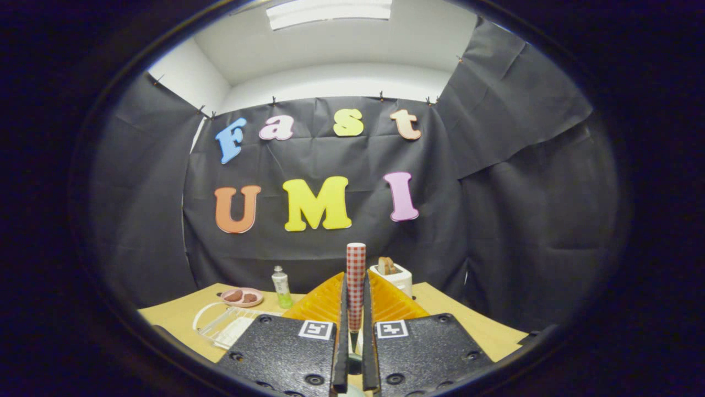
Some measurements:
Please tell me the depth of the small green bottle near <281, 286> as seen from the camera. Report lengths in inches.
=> 22.0in
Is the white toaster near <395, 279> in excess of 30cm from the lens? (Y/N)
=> Y
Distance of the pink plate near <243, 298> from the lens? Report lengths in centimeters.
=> 55.6cm
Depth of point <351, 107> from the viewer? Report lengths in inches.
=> 39.7in
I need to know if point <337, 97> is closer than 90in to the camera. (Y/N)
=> Y
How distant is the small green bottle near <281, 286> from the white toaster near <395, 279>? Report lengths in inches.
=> 16.7in
